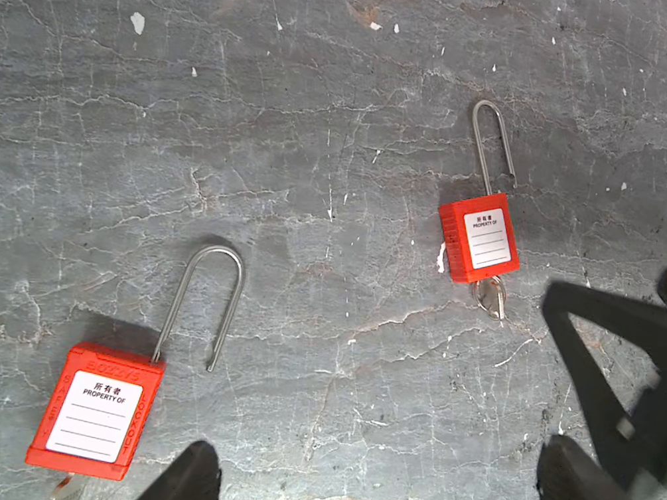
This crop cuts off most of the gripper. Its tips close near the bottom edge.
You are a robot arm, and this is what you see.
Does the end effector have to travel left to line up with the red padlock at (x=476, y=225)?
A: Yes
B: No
B
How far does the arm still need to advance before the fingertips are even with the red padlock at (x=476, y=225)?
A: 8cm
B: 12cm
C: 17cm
C
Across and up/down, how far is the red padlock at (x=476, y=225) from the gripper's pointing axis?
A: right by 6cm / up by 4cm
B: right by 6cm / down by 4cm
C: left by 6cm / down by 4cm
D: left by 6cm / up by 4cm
B
